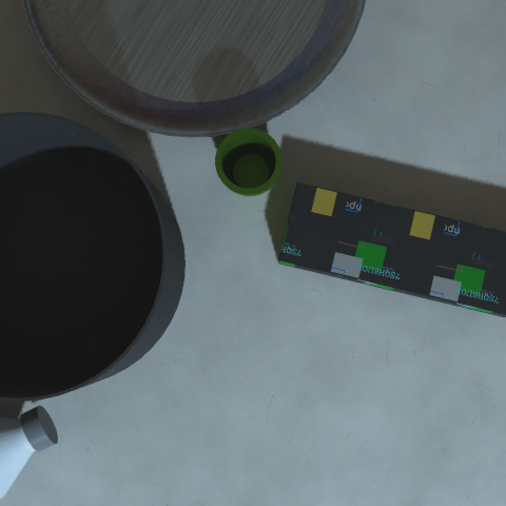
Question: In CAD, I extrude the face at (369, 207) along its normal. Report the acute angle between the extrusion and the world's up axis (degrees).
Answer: 0

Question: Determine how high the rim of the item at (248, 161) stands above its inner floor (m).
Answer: 0.047

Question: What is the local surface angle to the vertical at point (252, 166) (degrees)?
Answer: 90

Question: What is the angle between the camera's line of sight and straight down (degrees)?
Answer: 5

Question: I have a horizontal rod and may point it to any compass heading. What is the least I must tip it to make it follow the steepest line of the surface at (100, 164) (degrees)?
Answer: 0

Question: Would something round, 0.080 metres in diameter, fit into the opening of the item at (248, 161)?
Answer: No.

